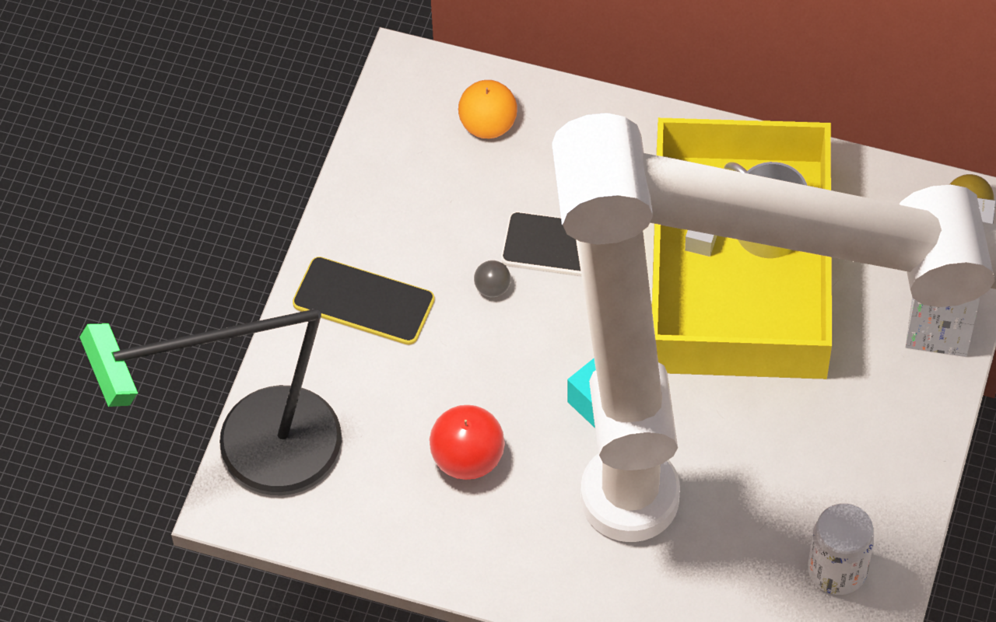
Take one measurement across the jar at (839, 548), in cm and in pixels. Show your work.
Actual span ≈ 6.4 cm
Endpoints: (811, 543), (871, 554)
Apparent span = √((871 - 811)² + (554 - 543)²) = 61 px
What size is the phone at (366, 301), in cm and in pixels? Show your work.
Actual span ≈ 15.3 cm
Endpoints: (301, 280), (425, 320)
Apparent span = √((425 - 301)² + (320 - 280)²) = 130 px
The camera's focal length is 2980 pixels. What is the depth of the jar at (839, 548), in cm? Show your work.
Depth = focal length · actual span / apparent span = 2980 · 6.4 / 61 = 312.7 cm
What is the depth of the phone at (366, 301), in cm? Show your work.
Depth = focal length · actual span / apparent span = 2980 · 15.3 / 130 = 350.7 cm
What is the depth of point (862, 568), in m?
3.19
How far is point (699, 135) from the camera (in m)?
3.49
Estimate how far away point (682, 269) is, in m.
3.45
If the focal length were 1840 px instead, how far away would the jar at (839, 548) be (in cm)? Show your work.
Depth = focal length · actual span / apparent span = 1840 · 6.4 / 61 = 193.0 cm
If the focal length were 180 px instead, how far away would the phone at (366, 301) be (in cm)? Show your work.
Depth = focal length · actual span / apparent span = 180 · 15.3 / 130 = 21.2 cm
